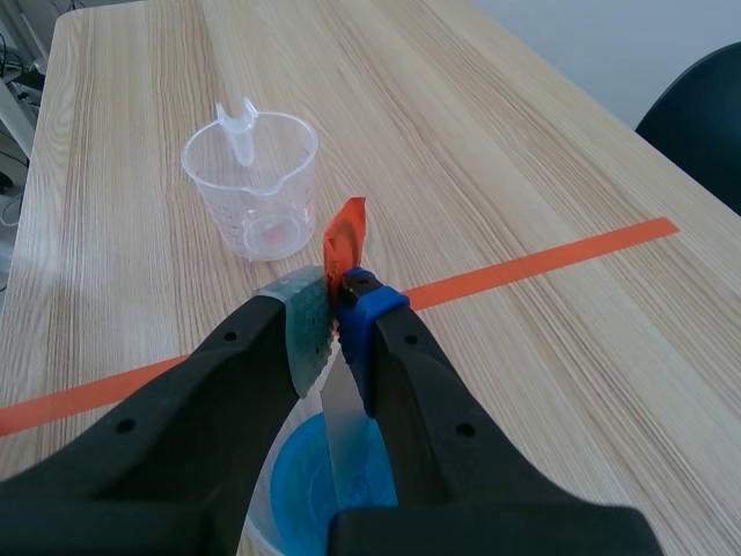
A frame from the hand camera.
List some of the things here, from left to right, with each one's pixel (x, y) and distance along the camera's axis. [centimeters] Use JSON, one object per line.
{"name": "orange tape strip", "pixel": [115, 388], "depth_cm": 29.7}
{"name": "clear plastic measuring cup", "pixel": [252, 172], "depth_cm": 37.1}
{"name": "black chair", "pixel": [696, 123], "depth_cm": 49.0}

